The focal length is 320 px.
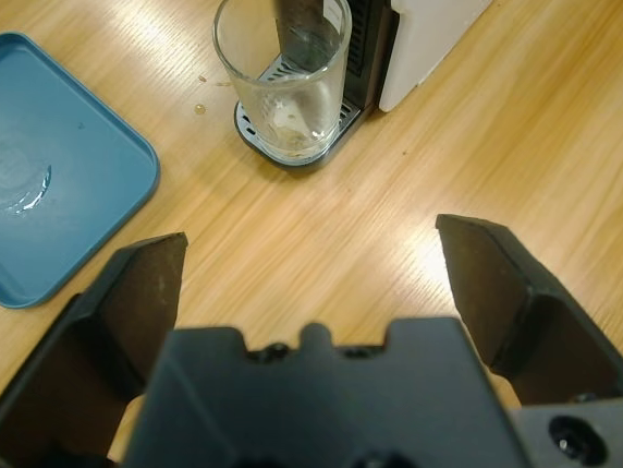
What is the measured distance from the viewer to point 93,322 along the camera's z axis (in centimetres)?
7.2

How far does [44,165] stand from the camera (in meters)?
0.280

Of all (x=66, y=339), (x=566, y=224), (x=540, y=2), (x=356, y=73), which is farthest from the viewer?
(x=540, y=2)

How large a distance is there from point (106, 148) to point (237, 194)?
0.401ft

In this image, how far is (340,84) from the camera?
0.201 meters

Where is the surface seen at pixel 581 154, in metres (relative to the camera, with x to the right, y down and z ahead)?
(0.221, -0.065, 0.268)

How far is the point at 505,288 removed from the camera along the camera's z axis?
82mm

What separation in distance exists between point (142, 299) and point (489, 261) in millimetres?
98

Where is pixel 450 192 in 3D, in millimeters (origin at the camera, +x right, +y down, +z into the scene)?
(112, -33, 264)

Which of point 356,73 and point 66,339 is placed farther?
point 356,73

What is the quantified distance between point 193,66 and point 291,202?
0.158 meters

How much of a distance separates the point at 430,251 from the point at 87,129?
30.9 centimetres

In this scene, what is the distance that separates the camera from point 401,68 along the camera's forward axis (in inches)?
8.98

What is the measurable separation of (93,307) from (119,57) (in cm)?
32.2

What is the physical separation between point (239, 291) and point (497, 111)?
0.858ft

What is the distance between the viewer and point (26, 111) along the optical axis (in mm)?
294

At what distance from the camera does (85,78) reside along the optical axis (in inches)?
11.94

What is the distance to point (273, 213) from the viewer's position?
264 mm

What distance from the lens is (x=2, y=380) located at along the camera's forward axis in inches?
9.29

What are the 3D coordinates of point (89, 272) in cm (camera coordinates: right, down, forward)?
(-17.7, 3.0, 25.6)

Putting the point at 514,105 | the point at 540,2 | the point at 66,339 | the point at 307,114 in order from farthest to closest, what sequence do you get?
the point at 540,2 → the point at 514,105 → the point at 307,114 → the point at 66,339

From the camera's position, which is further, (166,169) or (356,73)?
(166,169)

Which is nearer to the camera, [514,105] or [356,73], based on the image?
[356,73]
